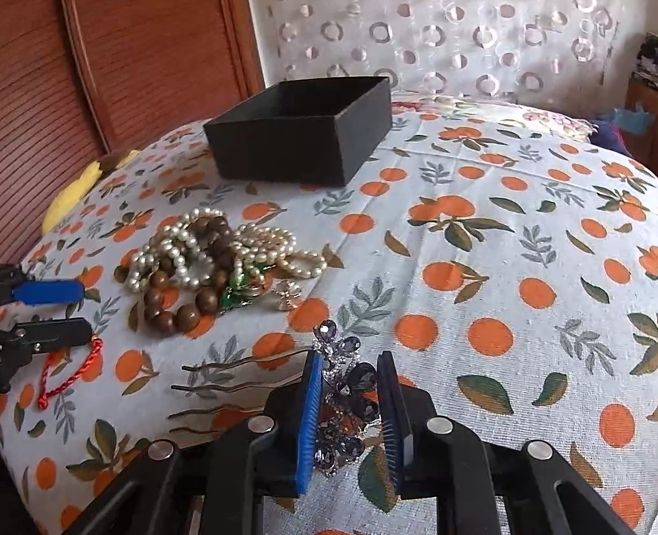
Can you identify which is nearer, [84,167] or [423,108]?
[84,167]

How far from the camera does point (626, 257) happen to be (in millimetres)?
148

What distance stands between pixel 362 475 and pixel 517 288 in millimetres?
118

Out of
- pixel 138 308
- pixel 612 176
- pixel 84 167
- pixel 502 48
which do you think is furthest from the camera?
pixel 502 48

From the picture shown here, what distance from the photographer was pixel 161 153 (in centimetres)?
40.0

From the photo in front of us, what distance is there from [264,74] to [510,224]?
8.158 feet

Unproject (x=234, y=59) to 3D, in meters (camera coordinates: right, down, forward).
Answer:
(-0.417, -0.896, 1.172)

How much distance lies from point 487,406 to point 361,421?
5.1 cm

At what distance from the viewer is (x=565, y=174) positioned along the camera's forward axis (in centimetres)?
22.0

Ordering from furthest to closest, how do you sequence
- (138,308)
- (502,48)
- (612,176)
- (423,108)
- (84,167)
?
(502,48)
(423,108)
(84,167)
(612,176)
(138,308)

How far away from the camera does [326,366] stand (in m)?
0.122

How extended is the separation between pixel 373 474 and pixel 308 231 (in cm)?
14.8

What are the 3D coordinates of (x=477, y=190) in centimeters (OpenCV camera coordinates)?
(10.6, -5.7, 21.6)

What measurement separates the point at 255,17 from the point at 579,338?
2.567 m

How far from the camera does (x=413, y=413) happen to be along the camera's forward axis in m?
0.083

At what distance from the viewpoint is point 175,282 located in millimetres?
195

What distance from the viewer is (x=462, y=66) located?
163.6 cm

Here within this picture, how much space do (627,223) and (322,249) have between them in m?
0.228

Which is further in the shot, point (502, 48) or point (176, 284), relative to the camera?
point (502, 48)

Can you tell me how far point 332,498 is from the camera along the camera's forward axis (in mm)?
98

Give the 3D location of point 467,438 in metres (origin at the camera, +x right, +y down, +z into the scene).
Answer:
(0.034, 0.042, 0.068)

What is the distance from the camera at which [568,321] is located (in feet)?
0.426

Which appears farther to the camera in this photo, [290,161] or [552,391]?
[290,161]
